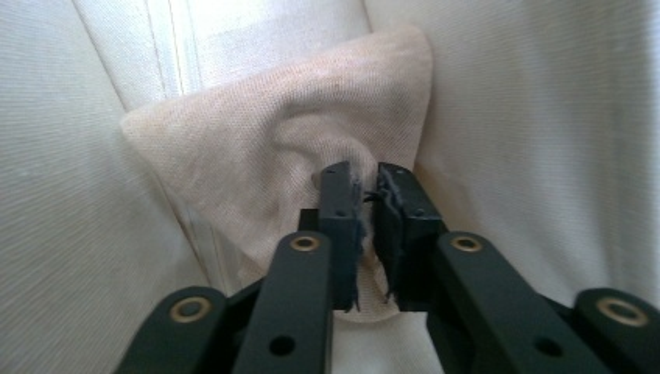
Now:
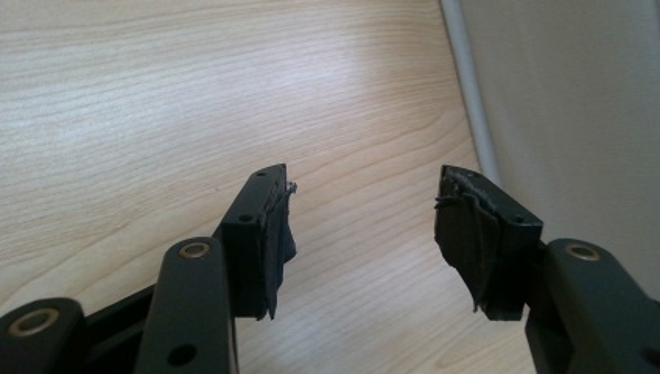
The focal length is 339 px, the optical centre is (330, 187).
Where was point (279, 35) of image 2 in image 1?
out of view
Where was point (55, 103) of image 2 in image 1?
out of view
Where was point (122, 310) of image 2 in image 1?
on the gripper
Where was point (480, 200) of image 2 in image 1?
on the gripper
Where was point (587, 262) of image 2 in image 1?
on the gripper
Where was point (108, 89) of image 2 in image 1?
out of view
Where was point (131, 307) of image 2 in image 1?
on the gripper
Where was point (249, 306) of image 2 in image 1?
on the gripper
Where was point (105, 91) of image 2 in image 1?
out of view
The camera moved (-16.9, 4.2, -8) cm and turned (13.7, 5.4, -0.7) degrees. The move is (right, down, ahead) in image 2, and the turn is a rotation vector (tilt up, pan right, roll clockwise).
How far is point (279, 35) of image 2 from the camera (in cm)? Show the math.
In image 1: out of view, so can't triangulate
Depth: about 15.9 cm
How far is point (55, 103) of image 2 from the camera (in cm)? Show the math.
In image 1: out of view, so can't triangulate
Depth: about 13.0 cm
